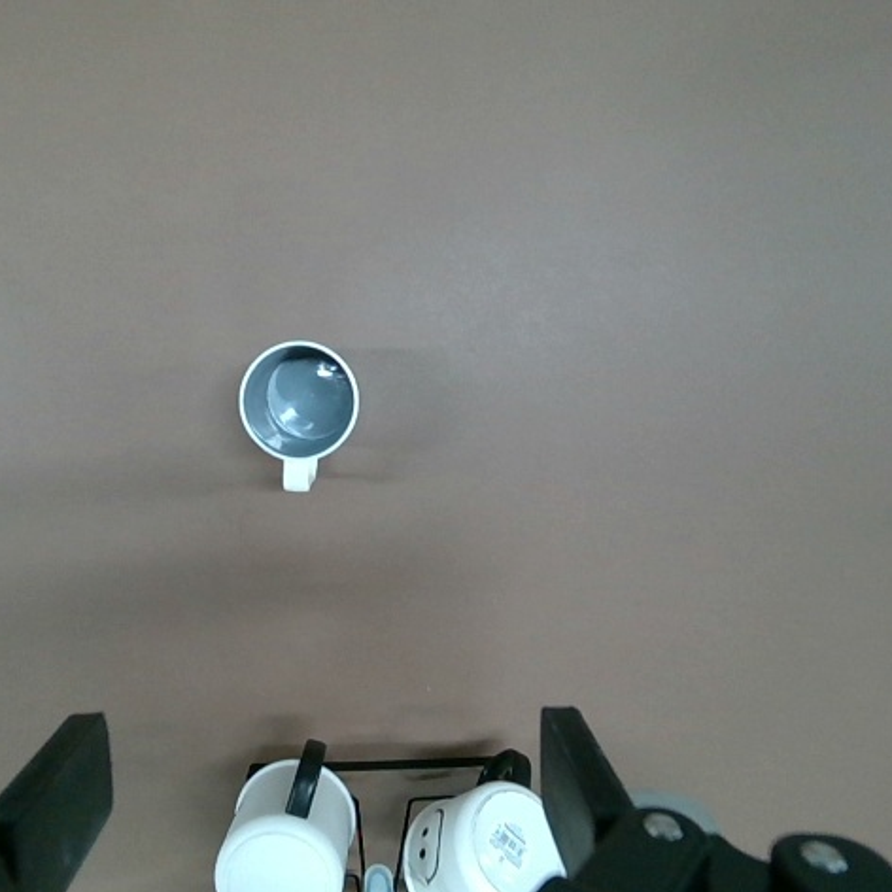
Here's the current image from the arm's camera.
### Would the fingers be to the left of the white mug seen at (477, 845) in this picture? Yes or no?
Yes

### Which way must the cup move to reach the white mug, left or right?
Right

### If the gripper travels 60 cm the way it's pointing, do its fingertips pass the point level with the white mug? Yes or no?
Yes

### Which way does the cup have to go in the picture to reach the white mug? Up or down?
Down

